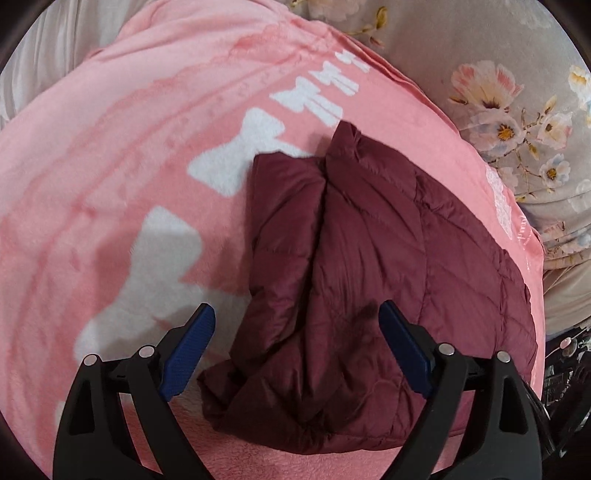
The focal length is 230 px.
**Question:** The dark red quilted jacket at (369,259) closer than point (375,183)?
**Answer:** Yes.

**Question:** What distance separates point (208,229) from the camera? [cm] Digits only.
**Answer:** 13.8

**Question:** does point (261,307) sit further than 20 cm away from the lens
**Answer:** No.

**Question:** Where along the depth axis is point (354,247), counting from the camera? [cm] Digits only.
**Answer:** 12.7

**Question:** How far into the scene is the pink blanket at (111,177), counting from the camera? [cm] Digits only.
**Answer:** 12.2

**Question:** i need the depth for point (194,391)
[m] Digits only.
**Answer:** 0.094

